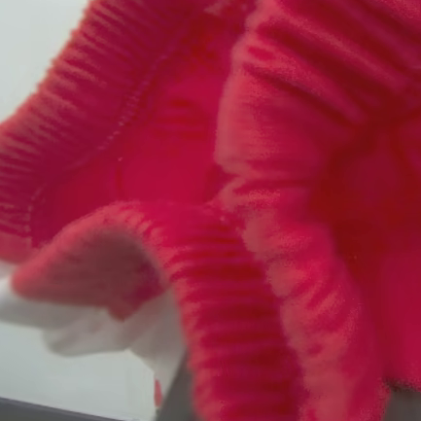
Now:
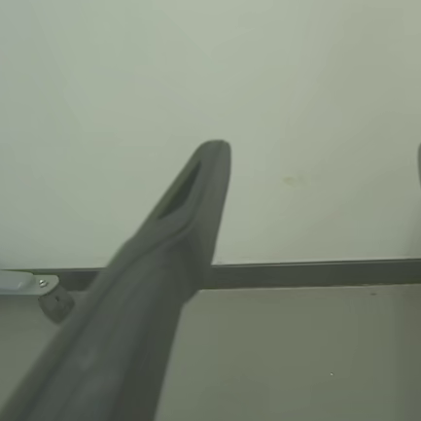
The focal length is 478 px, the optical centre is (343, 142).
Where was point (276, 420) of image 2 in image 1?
out of view
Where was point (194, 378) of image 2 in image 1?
out of view
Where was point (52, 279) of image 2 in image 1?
out of view
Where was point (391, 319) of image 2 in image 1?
out of view
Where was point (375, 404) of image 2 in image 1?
out of view
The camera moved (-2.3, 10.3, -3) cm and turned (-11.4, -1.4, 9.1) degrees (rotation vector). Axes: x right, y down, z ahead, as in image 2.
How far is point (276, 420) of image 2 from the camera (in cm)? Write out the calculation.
Match in image 1: out of view, so can't triangulate
Depth ≈ 60.4 cm
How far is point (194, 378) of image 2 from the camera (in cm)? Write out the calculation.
Match in image 1: out of view, so can't triangulate
Depth ≈ 67.4 cm
